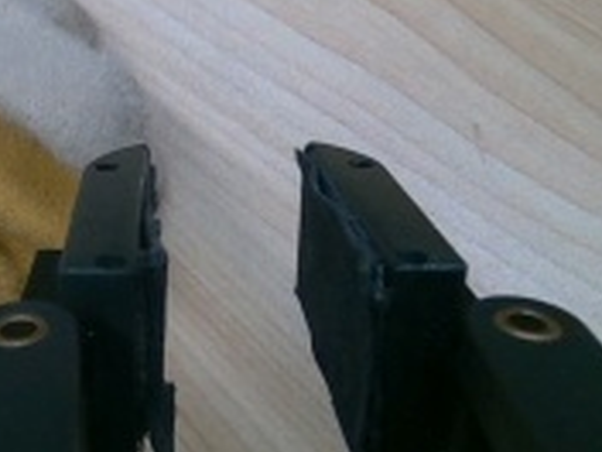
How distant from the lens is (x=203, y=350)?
0.496ft

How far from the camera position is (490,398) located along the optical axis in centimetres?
7.1

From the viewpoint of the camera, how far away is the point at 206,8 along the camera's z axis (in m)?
0.179

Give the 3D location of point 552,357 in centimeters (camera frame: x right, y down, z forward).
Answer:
(2.2, 1.2, 7.3)

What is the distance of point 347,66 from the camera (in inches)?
6.99

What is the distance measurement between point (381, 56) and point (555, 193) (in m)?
0.049

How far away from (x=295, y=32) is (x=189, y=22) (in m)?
0.026

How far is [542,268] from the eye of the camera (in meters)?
0.166

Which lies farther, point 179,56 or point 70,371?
point 179,56

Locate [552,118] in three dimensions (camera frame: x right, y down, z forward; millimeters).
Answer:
(55, -25, 179)

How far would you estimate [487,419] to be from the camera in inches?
2.81

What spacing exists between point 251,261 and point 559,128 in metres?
0.076

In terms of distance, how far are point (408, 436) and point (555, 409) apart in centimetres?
1.9

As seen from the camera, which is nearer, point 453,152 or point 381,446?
point 381,446

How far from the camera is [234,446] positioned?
0.479 feet

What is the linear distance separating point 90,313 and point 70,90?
0.065 metres

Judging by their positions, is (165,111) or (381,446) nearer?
(381,446)

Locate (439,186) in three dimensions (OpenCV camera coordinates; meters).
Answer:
(0.029, -0.009, 0.170)

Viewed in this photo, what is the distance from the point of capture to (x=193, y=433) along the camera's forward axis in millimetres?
146

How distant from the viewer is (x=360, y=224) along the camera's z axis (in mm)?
84

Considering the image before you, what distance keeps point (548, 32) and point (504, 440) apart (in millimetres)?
141
